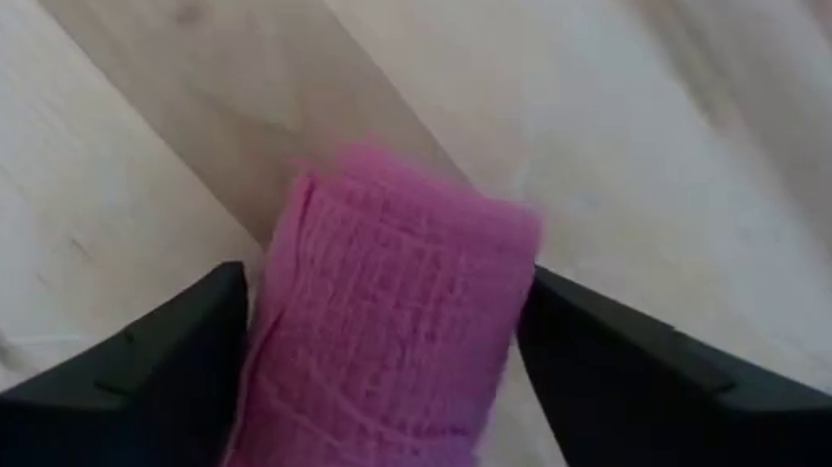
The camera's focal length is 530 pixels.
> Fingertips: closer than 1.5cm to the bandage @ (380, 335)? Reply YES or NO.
NO
